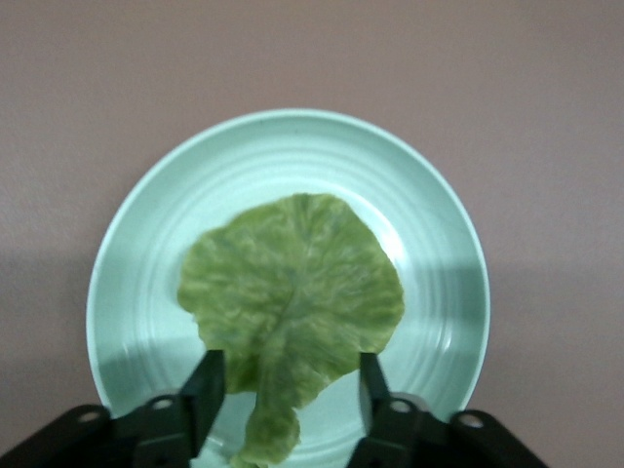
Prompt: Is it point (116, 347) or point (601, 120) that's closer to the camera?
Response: Point (116, 347)

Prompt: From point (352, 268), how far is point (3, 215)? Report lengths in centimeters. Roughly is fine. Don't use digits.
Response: Seventeen centimetres

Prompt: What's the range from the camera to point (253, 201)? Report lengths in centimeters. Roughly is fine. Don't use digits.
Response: Twenty centimetres

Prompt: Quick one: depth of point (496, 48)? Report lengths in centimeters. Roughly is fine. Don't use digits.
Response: Twenty-four centimetres

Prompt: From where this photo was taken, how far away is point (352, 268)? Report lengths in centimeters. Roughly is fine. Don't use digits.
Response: Nineteen centimetres

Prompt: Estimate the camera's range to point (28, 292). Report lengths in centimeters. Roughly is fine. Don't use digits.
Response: Eighteen centimetres

